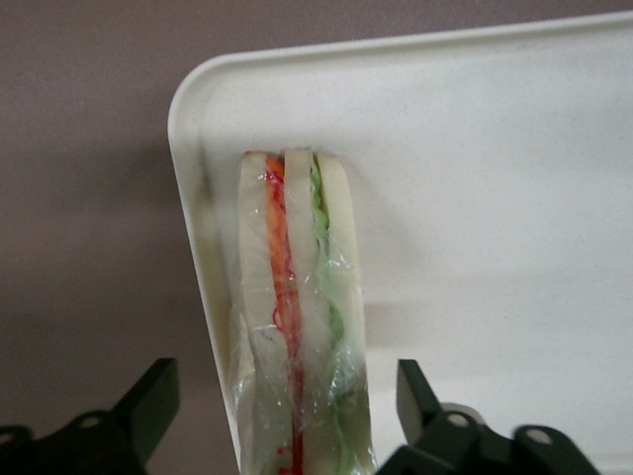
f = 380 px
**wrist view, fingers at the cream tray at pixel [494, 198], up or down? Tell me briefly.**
That's a move up.

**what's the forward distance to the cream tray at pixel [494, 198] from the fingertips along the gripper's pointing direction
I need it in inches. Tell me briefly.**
The cream tray at pixel [494, 198] is 1.6 in ahead.

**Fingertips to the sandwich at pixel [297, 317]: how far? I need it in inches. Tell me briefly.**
Around 1.2 in to the sandwich at pixel [297, 317].

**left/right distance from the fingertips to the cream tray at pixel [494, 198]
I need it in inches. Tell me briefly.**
4.0 in to the right, approximately.

